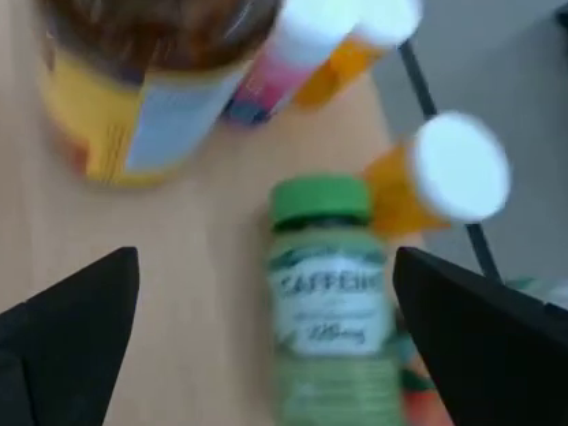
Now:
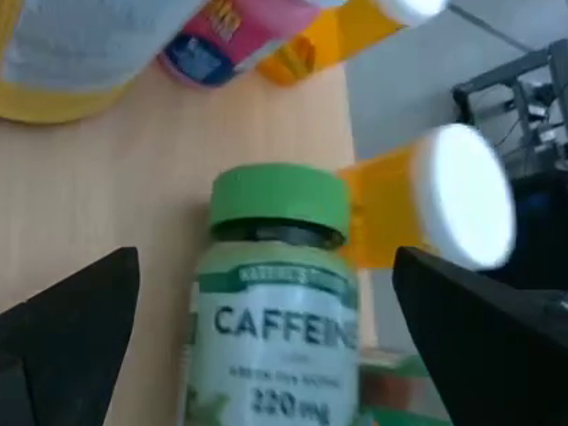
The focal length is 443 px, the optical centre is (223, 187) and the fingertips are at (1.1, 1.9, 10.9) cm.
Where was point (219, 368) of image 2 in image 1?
[287, 317]
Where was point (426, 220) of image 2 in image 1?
[422, 196]
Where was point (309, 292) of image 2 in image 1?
[341, 258]
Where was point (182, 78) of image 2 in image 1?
[236, 126]
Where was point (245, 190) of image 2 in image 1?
[288, 199]
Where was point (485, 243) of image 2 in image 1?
[481, 202]
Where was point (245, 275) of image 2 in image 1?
[296, 254]
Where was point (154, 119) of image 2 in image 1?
[223, 159]
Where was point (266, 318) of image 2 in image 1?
[313, 280]
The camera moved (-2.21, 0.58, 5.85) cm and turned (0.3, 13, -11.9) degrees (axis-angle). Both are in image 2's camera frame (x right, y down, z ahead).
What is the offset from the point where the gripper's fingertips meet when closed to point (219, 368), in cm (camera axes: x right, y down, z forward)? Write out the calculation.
In image 1: (287, 317)
Lens distortion: small
With the camera's turn undone = (287, 317) rotated by (-0.3, -13, 11.9) degrees = (158, 319)
Disparity in x = 158 - 219 = -61 px
Pixels from centre = 158 - 223 = -65 px
Depth = (focal length * move right - pixels from centre * move ahead) / disparity = (443 * (-2.21) - (-65) * 5.85) / (-61) = (-979.03 - (-380.25)) / (-61) = -598.78 / (-61) = 9.8 cm
Right of the camera = (x - centre x) * depth / focal length = (219 - 223) * 9.8 / 443 = -0.1 cm
Down from the camera = (y - centre y) * depth / focal length = (368 - 187) * 9.8 / 443 = 4.0 cm
Offset = (right, down, depth) - fingertips = (-0.1, 4.0, 9.8) - (1.1, 1.9, 10.9) = (-1.2, 2.1, -1.1) cm
Would the fingertips close on that exact spot? maybe
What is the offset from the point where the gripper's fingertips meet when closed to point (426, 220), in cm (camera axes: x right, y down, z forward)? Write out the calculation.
In image 1: (422, 196)
Lens distortion: small
With the camera's turn undone = (422, 196) rotated by (-0.3, -13, 11.9) degrees = (306, 226)
Disparity in x = 306 - 426 = -120 px
Pixels from centre = 306 - 223 = 83 px
Depth = (focal length * move right - pixels from centre * move ahead) / disparity = (443 * (-2.21) - 83 * 5.85) / (-120) = (-979.03 - 485.55) / (-120) = -1464.58 / (-120) = 12.2 cm
Right of the camera = (x - centre x) * depth / focal length = (426 - 223) * 12.2 / 443 = 5.6 cm
Down from the camera = (y - centre y) * depth / focal length = (220 - 187) * 12.2 / 443 = 0.9 cm
Offset = (right, down, depth) - fingertips = (5.6, 0.9, 12.2) - (1.1, 1.9, 10.9) = (4.5, -1.0, 1.3) cm
Would the fingertips close on that exact spot? no
